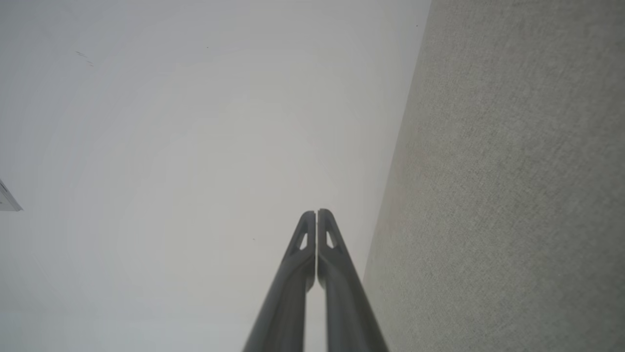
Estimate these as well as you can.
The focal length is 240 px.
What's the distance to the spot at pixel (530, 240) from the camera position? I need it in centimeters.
14.3 centimeters.
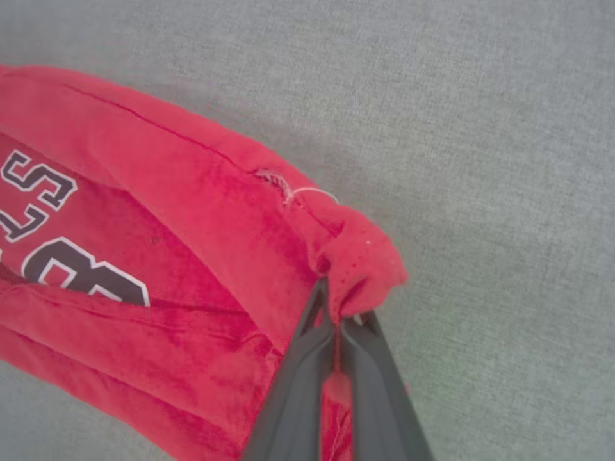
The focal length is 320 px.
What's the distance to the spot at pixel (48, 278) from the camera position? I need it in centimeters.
19.7 centimeters.
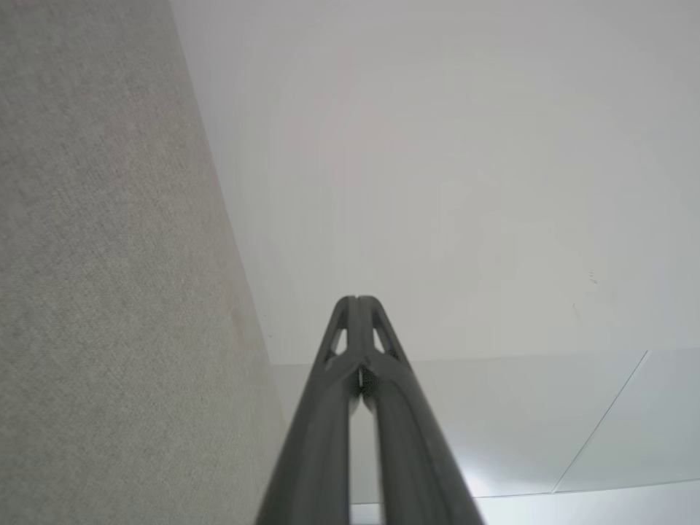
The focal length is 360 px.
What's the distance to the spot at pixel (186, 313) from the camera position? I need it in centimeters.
29.5 centimeters.
